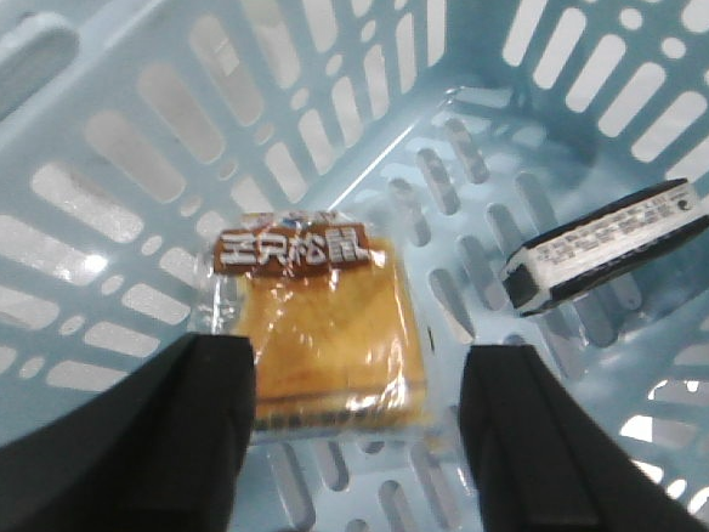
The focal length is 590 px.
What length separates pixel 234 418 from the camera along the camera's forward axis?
0.326 feet

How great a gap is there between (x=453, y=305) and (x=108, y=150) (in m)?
0.172

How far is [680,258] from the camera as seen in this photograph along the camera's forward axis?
27.7cm

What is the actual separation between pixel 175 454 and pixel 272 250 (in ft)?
0.504

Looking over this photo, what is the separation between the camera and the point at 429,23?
25.7cm

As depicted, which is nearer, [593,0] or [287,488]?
[593,0]

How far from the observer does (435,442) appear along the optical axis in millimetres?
272

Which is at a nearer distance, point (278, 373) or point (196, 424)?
point (196, 424)

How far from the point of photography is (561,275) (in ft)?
0.746

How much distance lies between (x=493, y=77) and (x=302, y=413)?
0.625 ft

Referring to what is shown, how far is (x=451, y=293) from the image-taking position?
286 millimetres

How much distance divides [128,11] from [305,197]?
14.6 centimetres

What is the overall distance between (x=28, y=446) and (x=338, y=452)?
211 millimetres

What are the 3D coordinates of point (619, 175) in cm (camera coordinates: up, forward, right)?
(4.4, 28.7, 12.9)

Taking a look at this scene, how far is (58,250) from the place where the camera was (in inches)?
7.16

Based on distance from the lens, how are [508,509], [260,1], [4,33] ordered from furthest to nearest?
[260,1], [4,33], [508,509]

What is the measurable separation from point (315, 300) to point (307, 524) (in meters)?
0.103

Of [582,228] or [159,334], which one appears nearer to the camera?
[582,228]

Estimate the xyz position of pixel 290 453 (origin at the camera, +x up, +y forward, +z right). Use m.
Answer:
(-0.085, 0.276, -0.029)

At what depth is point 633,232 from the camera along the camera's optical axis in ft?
0.755

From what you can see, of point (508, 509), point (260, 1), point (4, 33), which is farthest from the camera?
point (260, 1)

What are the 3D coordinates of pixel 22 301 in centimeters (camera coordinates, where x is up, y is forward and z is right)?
(-1.1, 18.5, -10.1)

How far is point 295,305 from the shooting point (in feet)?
0.800
